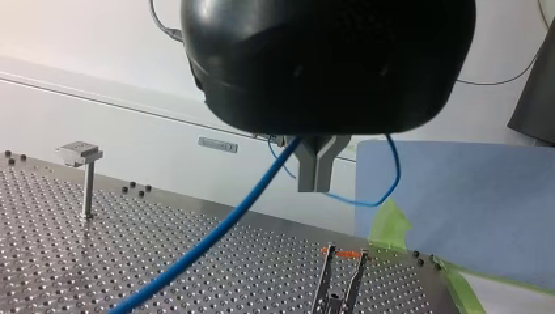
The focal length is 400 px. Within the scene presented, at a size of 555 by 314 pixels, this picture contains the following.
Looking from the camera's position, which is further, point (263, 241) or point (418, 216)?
point (418, 216)

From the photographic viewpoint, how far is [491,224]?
915 millimetres

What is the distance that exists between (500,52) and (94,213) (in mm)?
1184

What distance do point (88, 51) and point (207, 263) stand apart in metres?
1.145

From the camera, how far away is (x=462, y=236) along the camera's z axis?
89.7 centimetres

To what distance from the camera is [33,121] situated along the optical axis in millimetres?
1220

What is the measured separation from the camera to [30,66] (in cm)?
134.1

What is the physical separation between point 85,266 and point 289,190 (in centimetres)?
72.1

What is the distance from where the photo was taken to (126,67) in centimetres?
138.1

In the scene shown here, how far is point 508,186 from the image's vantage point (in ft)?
3.271

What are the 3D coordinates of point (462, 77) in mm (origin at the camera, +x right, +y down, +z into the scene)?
(554, -281, 1225)

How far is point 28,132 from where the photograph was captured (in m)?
1.235

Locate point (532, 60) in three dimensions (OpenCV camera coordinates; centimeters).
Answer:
(74.8, -32.6, 119.3)

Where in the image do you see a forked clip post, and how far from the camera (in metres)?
(335, 297), 0.315 metres

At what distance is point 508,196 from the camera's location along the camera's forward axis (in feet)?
3.184

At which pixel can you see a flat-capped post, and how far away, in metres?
(88, 186), 0.573 metres

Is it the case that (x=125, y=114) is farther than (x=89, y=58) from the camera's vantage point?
No

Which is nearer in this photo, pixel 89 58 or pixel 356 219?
pixel 356 219

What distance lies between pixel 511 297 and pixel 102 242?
630 millimetres
